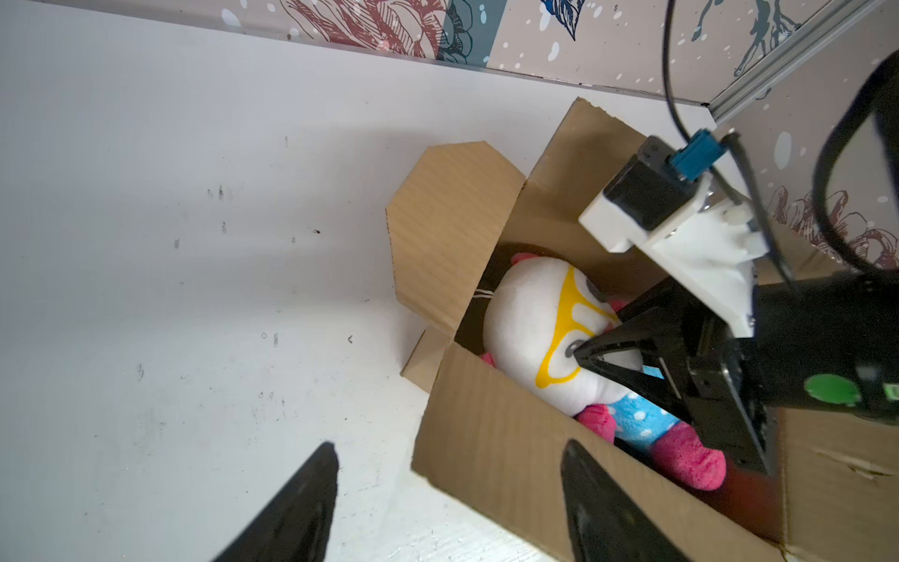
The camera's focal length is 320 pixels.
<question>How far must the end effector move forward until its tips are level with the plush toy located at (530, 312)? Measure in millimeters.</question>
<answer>136 mm</answer>
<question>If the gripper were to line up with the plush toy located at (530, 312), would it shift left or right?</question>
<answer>Right</answer>
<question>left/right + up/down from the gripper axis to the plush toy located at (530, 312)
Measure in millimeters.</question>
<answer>Right 64 mm, down 41 mm</answer>
